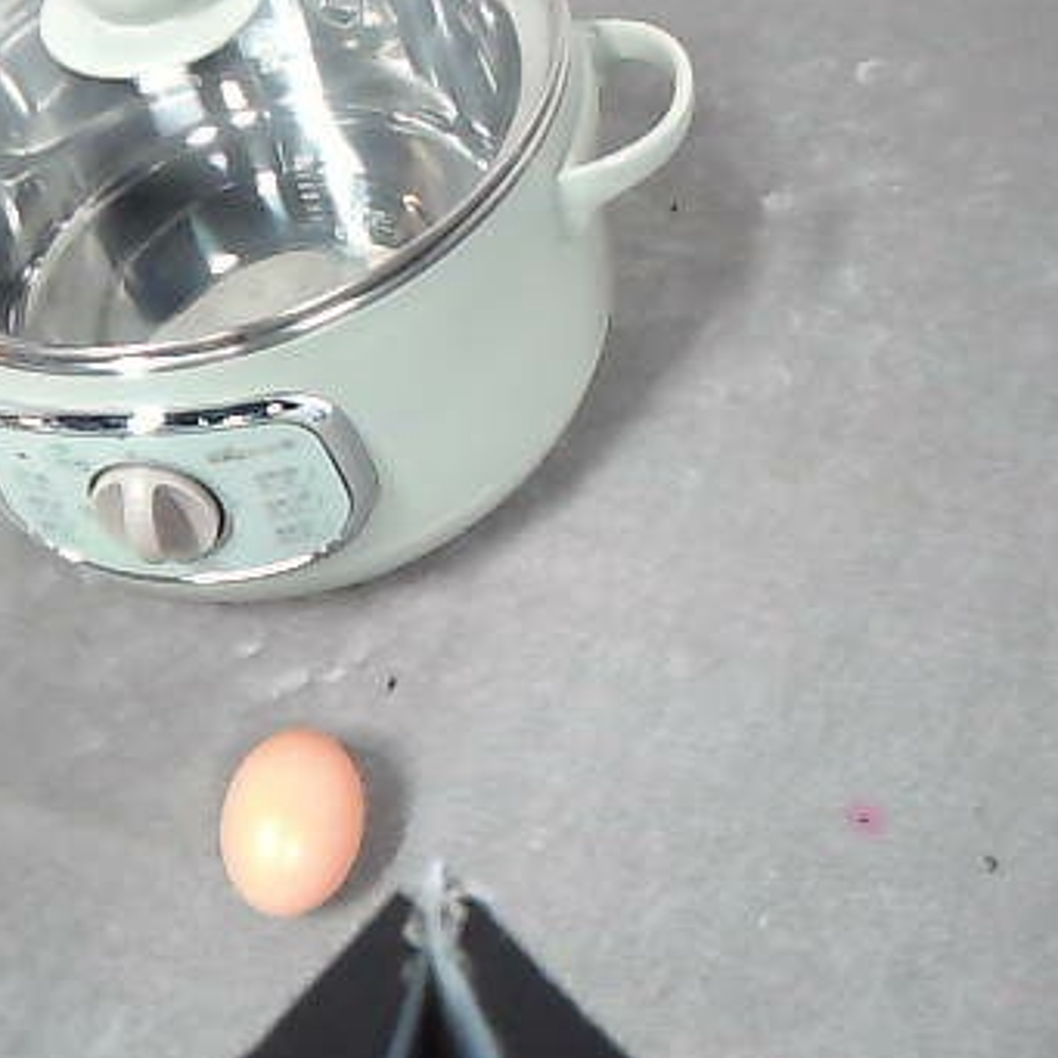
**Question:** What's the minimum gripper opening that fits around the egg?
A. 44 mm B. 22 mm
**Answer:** A. 44 mm

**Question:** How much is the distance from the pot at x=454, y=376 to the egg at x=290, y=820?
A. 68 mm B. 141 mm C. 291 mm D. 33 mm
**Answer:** B. 141 mm

